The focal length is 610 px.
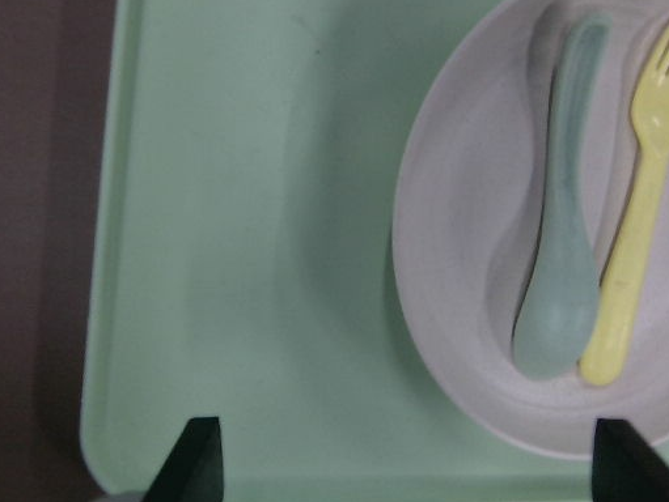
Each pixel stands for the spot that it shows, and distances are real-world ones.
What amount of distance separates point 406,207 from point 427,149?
2.5 cm

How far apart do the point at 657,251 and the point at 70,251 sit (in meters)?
0.25

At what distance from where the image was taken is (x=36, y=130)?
0.672ft

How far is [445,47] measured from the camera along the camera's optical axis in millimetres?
237

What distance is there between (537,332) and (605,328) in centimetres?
3.2

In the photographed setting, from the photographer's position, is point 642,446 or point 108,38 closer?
point 642,446

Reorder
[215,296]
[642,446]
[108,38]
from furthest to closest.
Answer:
[215,296] → [108,38] → [642,446]

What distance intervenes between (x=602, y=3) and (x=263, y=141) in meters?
0.15

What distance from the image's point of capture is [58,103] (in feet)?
0.68

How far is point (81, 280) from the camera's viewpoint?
0.711 ft

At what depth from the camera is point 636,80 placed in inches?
10.25

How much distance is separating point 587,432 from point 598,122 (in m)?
0.14

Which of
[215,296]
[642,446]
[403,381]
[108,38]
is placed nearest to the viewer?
[642,446]

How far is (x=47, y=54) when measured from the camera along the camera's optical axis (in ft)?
0.66

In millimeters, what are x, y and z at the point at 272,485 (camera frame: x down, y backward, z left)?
(95, -251, 25)

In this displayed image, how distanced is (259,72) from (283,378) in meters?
0.12

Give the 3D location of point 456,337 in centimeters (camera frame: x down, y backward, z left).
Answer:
(3.7, -26.0, -5.2)

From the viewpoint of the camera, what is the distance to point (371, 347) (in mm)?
252

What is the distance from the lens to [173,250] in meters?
0.23

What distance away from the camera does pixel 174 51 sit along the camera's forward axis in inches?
8.41

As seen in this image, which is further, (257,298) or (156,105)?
(257,298)

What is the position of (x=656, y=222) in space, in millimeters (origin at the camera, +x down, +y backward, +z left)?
(-13, -281, -150)

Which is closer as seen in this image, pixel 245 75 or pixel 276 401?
pixel 245 75
